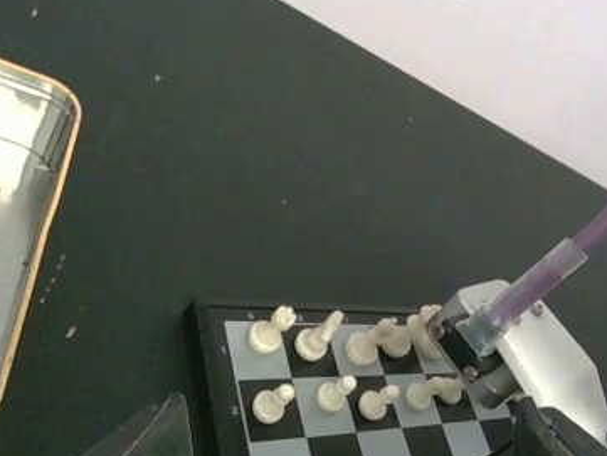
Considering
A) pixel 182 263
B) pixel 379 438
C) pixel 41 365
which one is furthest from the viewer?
pixel 182 263

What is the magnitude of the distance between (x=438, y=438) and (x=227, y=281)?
0.491 ft

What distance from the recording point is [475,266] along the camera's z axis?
1.704 ft

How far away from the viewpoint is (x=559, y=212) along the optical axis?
2.151 feet

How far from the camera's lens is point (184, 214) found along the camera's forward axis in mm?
398

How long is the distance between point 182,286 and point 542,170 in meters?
0.466

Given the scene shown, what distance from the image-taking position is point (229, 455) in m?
0.307

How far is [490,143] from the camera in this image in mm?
663

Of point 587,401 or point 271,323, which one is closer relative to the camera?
point 587,401

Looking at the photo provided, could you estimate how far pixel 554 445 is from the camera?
3.04 inches

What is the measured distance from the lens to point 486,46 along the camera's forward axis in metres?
0.672

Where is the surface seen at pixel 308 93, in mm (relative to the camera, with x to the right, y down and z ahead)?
(5, -111, 544)

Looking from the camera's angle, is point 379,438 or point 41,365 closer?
point 41,365

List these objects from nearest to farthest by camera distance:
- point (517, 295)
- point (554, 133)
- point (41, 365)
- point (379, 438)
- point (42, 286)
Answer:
point (517, 295), point (41, 365), point (42, 286), point (379, 438), point (554, 133)

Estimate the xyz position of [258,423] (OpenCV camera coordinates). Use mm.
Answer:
(-21, 94, 323)

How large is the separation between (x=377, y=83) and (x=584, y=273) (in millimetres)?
267

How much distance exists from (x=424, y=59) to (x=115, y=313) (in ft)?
1.549

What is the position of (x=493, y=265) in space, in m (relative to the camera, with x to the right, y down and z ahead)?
(0.157, 0.031, 0.535)

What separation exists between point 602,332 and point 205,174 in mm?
374

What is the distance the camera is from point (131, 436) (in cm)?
8.1

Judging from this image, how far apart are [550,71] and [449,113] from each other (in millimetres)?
132

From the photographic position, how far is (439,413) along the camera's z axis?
38.5 centimetres
